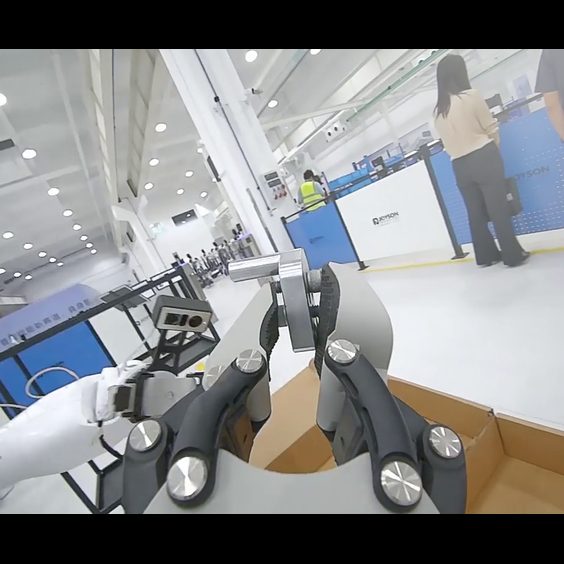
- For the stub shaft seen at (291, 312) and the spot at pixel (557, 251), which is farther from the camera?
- The spot at pixel (557, 251).
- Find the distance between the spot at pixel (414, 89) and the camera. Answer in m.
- About 5.00 m.
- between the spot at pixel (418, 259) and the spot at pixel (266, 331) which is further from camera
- The spot at pixel (418, 259).
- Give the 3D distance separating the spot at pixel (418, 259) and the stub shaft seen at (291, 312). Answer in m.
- About 3.82 m.
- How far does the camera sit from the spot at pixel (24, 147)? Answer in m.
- About 4.30 m.
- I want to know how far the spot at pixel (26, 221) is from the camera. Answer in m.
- About 5.54 m.
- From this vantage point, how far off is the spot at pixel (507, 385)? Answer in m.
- About 1.24 m.
